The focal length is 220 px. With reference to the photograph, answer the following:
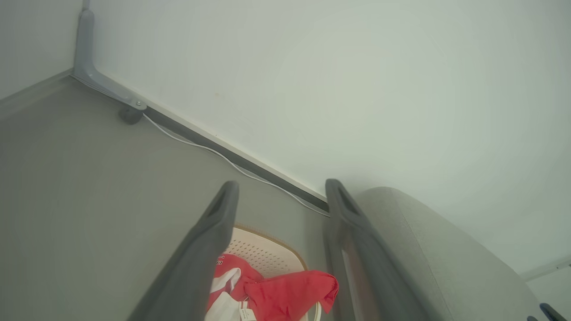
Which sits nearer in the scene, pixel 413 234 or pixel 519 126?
pixel 413 234

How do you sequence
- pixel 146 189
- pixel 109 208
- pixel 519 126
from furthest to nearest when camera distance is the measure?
1. pixel 519 126
2. pixel 146 189
3. pixel 109 208

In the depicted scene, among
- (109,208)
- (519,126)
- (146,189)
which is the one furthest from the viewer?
(519,126)

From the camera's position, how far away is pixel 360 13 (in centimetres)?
53.6

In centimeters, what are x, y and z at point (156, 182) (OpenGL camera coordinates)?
(-37.1, -3.8, -60.8)

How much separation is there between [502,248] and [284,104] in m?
1.55

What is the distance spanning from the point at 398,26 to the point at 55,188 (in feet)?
2.98

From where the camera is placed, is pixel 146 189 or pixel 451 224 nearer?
pixel 146 189

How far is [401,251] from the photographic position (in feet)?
1.84

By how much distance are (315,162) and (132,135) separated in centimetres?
63.0

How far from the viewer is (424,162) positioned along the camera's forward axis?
2.727ft

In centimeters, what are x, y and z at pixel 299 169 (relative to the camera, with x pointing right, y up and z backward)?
(4.9, 0.1, -88.2)

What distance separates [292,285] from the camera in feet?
1.61

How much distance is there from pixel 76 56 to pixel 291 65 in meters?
0.60

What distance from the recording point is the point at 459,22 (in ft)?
1.75

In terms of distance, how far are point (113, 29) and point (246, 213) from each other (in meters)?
0.66

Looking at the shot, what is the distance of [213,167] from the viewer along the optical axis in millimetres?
776

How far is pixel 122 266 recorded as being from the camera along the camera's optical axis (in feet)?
1.43

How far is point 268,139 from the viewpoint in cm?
79.7

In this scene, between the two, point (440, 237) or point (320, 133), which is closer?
point (440, 237)

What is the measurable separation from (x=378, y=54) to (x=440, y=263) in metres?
0.57

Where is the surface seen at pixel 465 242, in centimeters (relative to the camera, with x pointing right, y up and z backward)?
(58.4, -24.2, -68.9)

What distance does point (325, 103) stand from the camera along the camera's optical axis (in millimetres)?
696
